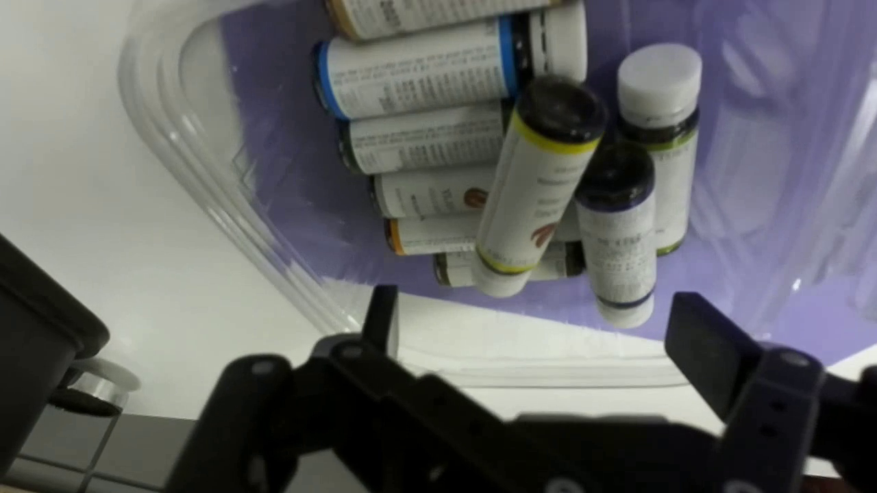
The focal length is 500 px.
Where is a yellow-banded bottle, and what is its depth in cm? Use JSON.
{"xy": [538, 192], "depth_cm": 13.8}
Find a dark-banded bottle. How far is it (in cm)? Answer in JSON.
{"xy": [616, 247], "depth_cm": 16.1}
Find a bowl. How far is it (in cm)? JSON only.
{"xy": [233, 222], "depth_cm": 25.1}
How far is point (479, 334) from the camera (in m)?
0.320
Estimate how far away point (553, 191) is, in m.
0.138
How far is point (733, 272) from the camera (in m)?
0.237
